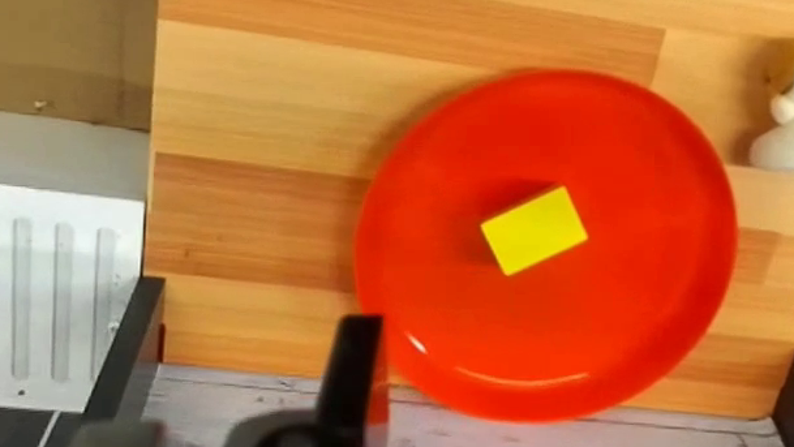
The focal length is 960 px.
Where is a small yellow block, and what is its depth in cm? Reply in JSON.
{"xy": [535, 230], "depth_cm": 44.4}
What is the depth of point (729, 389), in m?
0.52
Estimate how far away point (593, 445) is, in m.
0.48
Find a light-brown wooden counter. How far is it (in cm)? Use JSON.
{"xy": [331, 71], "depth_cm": 42.8}
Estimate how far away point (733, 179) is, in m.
0.47
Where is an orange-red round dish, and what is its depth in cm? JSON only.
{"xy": [618, 325], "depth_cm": 49.0}
